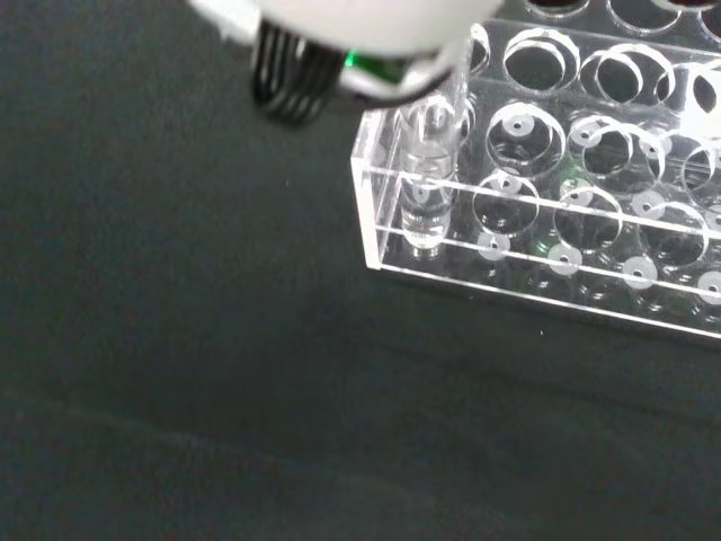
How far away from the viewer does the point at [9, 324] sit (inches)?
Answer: 9.6 inches.
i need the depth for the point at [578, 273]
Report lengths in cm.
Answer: 23.5 centimeters.
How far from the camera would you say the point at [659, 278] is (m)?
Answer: 0.225 meters.
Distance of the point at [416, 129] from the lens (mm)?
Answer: 183 millimeters.
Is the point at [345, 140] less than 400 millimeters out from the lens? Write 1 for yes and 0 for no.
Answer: 1
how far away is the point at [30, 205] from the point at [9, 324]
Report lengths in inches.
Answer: 1.8 inches.
